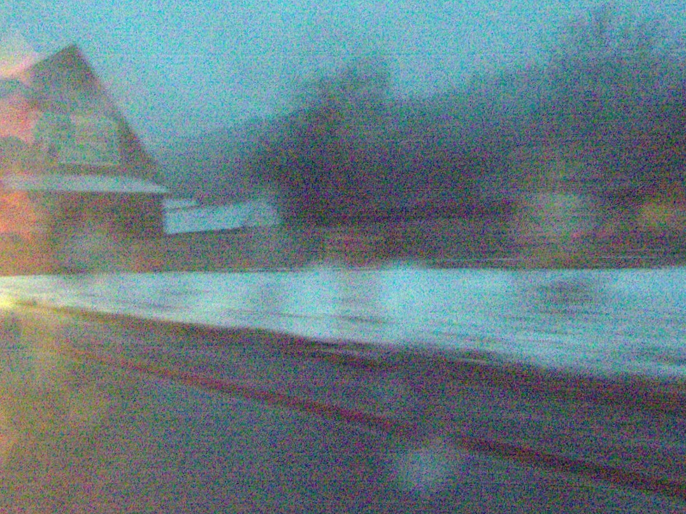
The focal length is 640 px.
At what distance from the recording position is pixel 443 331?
7.38 metres

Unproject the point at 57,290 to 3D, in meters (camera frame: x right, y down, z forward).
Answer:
(-6.43, 0.74, 14.00)

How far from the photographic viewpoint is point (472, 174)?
21559mm

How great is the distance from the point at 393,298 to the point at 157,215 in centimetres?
2797

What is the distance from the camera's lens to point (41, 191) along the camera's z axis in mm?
30097

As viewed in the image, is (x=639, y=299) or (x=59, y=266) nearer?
(x=639, y=299)

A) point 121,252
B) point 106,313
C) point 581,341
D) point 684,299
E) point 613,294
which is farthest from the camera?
point 121,252

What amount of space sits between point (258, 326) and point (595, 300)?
4722 mm

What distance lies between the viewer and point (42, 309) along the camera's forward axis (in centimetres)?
1168

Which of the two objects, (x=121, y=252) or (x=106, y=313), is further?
(x=121, y=252)

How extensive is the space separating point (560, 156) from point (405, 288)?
485cm

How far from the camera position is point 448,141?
2057cm

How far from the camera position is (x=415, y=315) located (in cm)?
848

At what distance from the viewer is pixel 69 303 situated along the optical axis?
11.8 meters

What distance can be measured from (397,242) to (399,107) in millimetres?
13993

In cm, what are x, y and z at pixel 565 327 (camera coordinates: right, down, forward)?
(247, 76, 729)

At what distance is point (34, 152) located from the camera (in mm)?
31451

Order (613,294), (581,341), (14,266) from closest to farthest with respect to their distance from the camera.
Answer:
(581,341) → (613,294) → (14,266)

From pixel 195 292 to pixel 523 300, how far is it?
6.49m

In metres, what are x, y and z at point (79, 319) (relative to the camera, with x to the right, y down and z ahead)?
(-4.44, 1.03, 10.52)

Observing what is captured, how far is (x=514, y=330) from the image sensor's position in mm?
7396

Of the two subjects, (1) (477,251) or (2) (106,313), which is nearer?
(2) (106,313)

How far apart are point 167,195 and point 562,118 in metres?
30.6
